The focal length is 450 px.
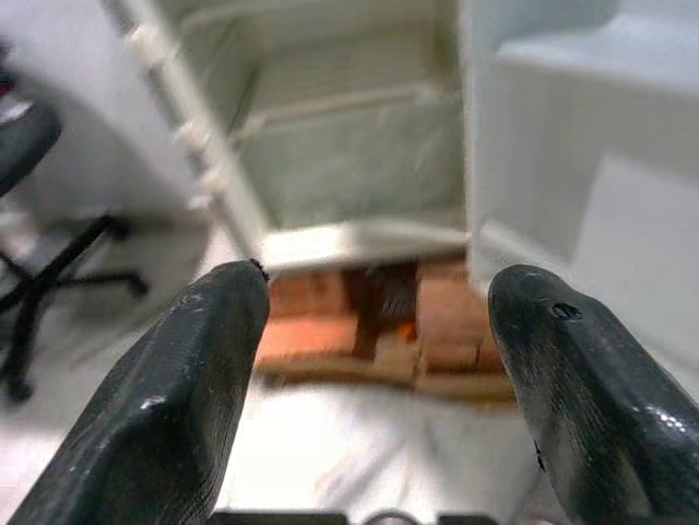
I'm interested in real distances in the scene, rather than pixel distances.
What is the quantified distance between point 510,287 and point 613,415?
0.035 meters

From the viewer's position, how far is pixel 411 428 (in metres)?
0.823

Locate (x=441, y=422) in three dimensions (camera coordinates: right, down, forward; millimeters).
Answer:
(167, 288, 820)

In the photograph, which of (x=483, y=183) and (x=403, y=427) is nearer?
(x=483, y=183)

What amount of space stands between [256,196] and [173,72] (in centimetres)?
27.7

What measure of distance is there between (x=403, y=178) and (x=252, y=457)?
23.13 inches

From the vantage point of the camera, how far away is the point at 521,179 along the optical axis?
492mm

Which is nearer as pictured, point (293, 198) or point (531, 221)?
point (531, 221)

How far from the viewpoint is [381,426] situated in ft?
2.738

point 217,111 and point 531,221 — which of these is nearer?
point 531,221

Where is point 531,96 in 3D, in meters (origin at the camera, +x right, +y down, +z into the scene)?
(0.170, -0.159, 0.417)

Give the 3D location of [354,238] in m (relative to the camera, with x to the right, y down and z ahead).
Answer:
(0.006, -0.050, 0.834)

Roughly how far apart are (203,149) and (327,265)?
302 mm

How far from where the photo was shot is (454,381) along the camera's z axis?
81.6 cm

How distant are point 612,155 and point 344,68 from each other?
49.6 cm

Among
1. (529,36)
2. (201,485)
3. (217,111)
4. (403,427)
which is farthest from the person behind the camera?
(403,427)

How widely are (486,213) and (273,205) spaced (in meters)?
0.434

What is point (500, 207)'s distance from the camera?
1.717ft

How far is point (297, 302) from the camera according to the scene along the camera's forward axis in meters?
0.923

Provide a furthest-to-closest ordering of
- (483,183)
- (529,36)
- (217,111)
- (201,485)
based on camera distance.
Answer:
(217,111) → (483,183) → (529,36) → (201,485)

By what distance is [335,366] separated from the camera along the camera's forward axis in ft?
2.867

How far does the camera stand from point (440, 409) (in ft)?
2.740

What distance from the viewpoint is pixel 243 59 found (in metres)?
0.802
